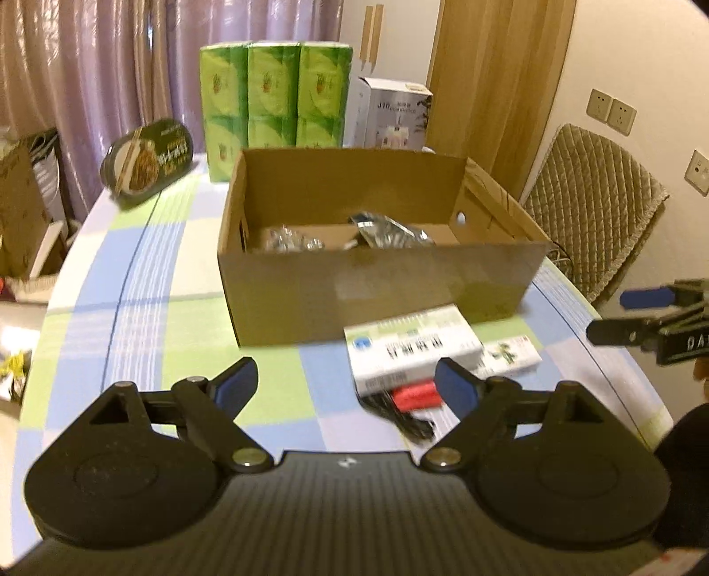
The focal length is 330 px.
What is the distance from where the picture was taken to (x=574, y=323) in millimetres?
399

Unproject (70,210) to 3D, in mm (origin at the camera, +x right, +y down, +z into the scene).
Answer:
(-1448, -369, 1239)

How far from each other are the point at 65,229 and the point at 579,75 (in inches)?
84.99

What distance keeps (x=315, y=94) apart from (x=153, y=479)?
56.0 cm

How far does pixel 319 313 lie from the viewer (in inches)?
12.03

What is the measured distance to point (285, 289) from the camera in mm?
275

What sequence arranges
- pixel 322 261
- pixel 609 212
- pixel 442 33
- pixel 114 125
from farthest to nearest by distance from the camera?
pixel 114 125, pixel 609 212, pixel 442 33, pixel 322 261

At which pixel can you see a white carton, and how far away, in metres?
(394,110), 0.589 metres

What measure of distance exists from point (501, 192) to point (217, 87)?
46.5cm

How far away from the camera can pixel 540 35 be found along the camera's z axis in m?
0.640

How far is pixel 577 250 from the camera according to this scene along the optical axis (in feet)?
2.622

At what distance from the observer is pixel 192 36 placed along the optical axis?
0.996 m

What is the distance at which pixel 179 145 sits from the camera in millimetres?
546

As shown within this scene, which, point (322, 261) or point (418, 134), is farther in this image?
point (418, 134)

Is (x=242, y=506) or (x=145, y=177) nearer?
(x=242, y=506)

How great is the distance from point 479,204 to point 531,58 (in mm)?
706

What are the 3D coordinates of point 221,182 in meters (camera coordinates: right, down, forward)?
(-0.238, -0.187, 0.573)

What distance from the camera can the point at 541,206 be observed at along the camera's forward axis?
2.988 feet

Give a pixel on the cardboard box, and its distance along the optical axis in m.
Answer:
(377, 283), 0.292 m
